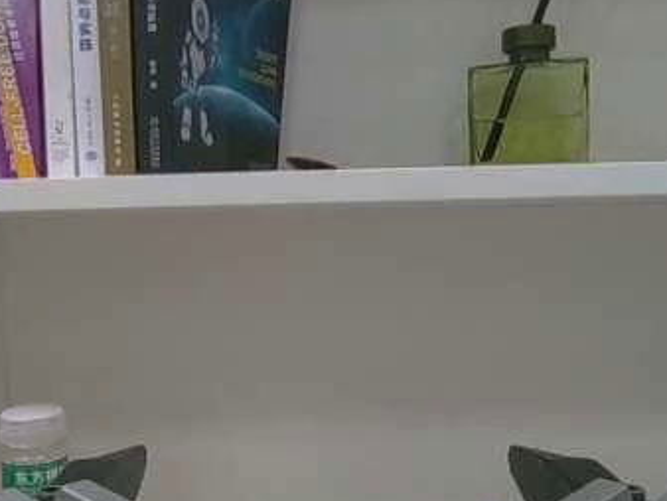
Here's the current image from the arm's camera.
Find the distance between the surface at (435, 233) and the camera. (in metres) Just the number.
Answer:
0.206
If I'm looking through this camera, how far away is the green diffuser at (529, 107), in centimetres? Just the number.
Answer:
18.6
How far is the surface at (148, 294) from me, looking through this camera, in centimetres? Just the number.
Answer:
20.6
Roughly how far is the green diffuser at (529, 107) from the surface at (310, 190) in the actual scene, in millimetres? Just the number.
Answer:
73
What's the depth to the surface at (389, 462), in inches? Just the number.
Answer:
8.2
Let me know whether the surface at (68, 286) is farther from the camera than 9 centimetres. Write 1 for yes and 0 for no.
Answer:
1
